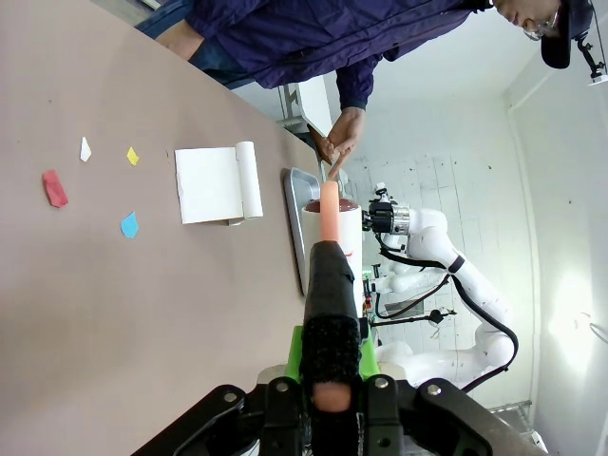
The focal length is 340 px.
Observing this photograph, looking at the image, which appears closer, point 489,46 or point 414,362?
point 414,362

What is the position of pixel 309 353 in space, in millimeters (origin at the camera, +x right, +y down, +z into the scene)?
(2, 40, 110)

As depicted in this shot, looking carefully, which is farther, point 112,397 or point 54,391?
point 112,397

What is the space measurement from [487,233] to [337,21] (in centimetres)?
387.7

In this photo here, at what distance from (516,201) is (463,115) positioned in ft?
4.159

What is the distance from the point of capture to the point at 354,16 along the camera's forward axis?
0.595m

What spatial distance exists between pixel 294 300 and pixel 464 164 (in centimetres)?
379.8

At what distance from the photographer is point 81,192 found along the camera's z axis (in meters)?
0.286

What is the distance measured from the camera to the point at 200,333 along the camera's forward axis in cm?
44.6

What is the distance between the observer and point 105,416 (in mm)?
261

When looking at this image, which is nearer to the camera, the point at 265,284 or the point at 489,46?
the point at 265,284

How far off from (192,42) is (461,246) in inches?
156.51

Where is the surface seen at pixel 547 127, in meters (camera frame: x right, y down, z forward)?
(2.490, -1.082, 2.800)

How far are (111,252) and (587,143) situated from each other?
10.709 feet

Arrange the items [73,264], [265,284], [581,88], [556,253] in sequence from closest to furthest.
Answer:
[73,264] → [265,284] → [581,88] → [556,253]

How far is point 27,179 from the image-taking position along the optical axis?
22.4cm

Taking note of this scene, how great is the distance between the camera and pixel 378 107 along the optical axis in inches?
166.64

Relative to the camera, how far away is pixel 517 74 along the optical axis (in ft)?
10.253

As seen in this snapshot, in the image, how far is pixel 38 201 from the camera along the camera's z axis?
236 millimetres

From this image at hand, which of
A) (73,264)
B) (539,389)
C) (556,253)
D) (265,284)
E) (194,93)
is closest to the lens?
(73,264)

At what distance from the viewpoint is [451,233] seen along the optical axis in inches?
155.67

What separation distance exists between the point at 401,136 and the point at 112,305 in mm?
4298

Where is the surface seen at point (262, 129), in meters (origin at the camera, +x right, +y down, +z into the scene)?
(-0.097, -0.244, 0.784)
